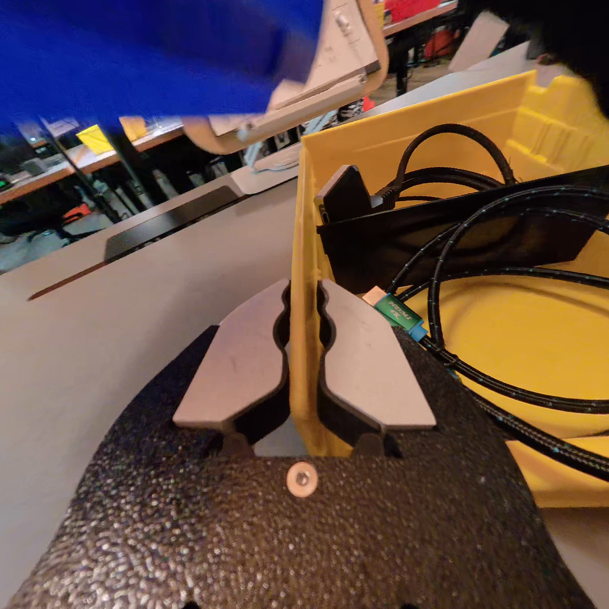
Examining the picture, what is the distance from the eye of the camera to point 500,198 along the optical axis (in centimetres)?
15.8

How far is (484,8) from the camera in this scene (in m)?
2.288

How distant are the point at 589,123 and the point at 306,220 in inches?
8.18

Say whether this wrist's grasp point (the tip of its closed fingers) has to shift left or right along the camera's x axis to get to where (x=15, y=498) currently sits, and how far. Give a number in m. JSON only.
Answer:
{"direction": "left", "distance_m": 0.211}

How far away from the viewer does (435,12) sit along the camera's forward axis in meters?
1.560

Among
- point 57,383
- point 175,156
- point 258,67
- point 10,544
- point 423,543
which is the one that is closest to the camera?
point 423,543

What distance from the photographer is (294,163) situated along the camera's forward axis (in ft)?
1.613

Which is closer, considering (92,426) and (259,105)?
(259,105)

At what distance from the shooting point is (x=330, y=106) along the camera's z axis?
0.386 m

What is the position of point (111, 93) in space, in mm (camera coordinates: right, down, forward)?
(-60, -65, 79)

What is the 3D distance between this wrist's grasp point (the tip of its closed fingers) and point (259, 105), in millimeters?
109

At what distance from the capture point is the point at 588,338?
0.528ft

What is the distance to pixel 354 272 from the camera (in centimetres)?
20.6

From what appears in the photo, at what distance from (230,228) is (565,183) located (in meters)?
0.363

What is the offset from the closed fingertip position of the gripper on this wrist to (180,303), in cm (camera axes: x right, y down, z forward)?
(-14.4, 0.9, 15.5)

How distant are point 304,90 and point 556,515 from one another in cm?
48.7

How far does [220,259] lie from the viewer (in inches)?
13.43

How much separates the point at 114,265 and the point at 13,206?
1462 mm

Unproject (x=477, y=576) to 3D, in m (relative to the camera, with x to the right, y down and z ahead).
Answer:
(0.026, 0.041, 0.038)

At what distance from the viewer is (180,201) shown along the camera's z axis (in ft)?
1.736

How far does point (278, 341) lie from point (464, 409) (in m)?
0.058

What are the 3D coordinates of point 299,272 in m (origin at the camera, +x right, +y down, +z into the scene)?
(-0.002, -0.015, 0.125)

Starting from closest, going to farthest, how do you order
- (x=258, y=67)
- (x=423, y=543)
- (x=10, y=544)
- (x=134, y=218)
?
(x=423, y=543) < (x=258, y=67) < (x=10, y=544) < (x=134, y=218)

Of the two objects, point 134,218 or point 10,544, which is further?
point 134,218

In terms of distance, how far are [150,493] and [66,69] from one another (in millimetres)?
98

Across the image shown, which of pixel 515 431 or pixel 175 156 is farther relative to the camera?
pixel 175 156

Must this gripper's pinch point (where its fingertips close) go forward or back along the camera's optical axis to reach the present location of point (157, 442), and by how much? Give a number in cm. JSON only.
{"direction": "back", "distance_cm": 8.4}
